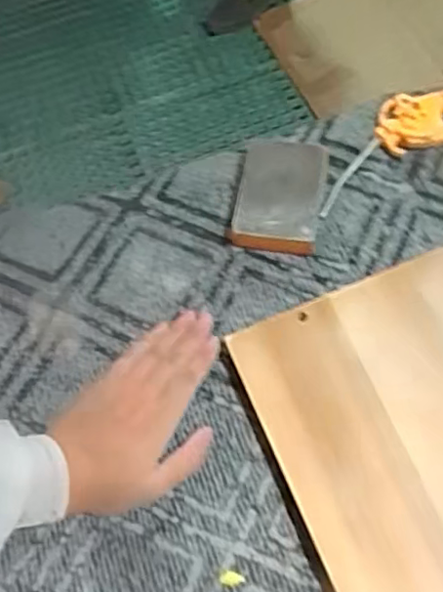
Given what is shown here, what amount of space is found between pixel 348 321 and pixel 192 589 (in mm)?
225

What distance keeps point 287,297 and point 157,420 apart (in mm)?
152

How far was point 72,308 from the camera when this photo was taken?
1.684 feet

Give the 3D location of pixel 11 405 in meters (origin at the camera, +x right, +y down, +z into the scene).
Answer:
(-0.168, 0.090, 0.479)

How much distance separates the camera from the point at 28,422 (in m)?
0.48

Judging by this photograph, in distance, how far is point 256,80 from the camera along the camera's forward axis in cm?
177.3

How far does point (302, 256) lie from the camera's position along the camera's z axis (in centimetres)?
51.0

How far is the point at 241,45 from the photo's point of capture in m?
1.79

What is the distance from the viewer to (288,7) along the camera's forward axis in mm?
1841

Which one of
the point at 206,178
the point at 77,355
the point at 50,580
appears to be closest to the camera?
the point at 50,580

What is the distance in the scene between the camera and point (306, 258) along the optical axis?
20.01 inches

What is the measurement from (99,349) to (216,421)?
0.389 ft

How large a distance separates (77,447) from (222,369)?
0.13 metres

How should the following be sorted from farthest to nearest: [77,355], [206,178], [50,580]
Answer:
[206,178], [77,355], [50,580]

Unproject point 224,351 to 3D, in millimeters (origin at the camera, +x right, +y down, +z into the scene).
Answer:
(4, 47, 480)

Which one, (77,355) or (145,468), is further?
(77,355)

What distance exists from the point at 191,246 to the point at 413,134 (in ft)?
0.76

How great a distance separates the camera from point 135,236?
54.4cm

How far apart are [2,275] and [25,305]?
41mm

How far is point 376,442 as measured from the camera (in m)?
0.42

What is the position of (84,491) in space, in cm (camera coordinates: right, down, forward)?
(-9.7, 14.1, 41.6)

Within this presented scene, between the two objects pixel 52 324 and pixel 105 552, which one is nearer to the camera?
pixel 105 552

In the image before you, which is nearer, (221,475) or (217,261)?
(221,475)
